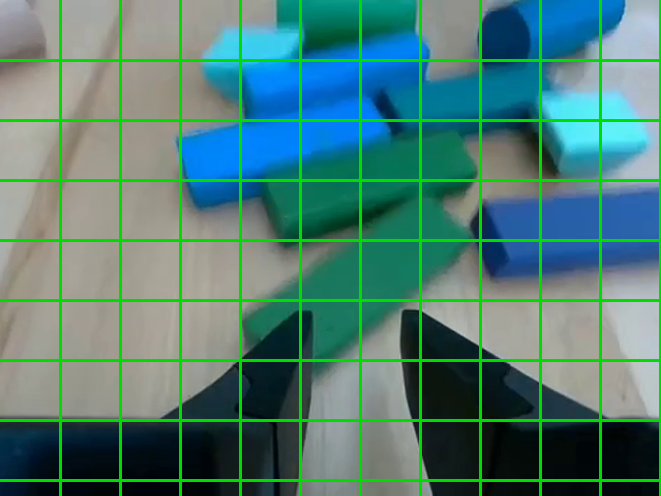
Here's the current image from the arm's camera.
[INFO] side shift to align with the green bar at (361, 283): 3 millimetres right.
